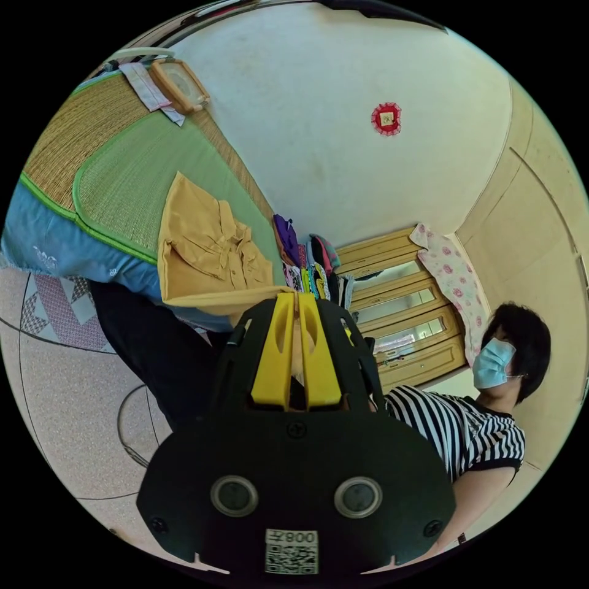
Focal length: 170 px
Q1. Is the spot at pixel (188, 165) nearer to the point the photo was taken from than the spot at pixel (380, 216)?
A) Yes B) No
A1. A) Yes

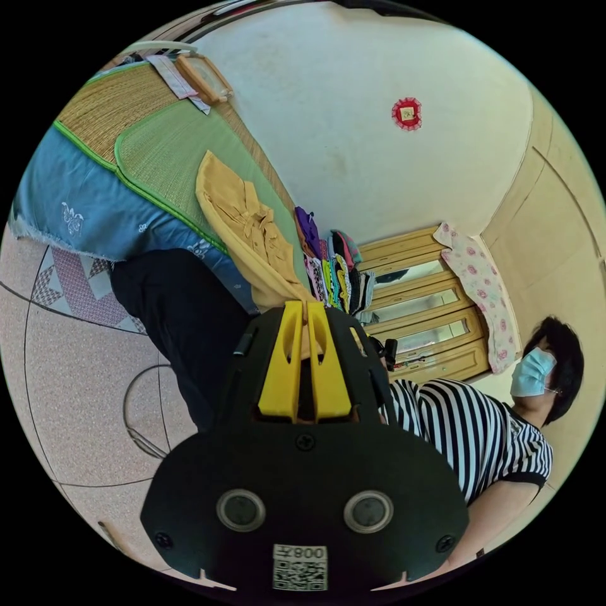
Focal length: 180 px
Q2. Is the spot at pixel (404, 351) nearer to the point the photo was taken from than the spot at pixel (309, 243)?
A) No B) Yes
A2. A) No

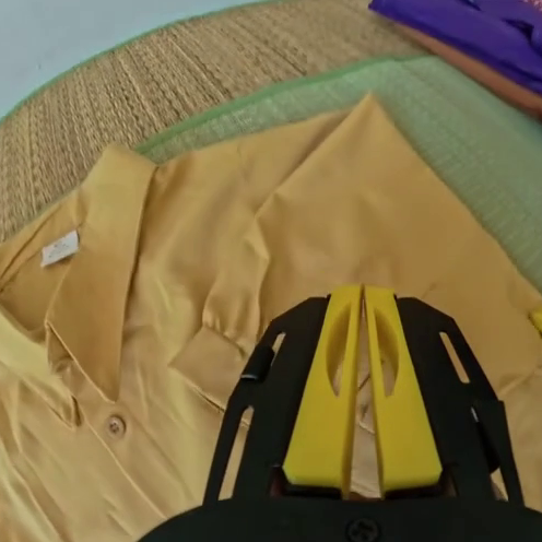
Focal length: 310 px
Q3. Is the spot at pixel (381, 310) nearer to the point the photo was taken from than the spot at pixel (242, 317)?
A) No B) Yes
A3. B) Yes

